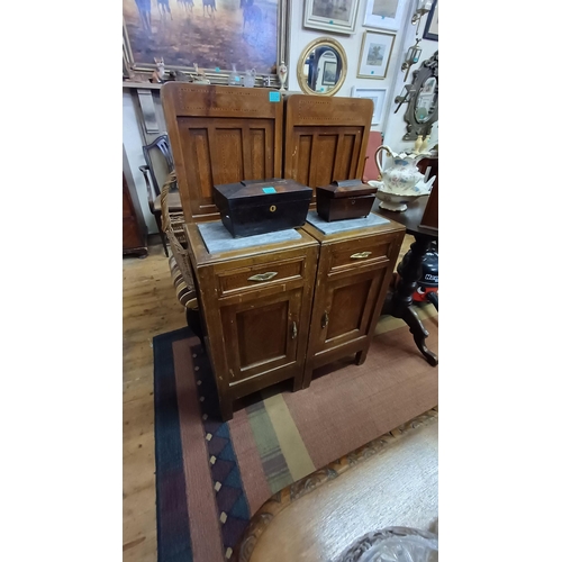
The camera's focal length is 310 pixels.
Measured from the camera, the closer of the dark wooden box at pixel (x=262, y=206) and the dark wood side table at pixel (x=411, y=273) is the dark wooden box.
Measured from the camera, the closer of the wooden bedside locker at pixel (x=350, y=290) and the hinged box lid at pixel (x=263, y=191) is the hinged box lid.
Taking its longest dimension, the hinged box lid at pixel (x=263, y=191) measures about 30.2 cm.
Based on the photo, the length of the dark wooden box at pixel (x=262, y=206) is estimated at 29.2 cm.
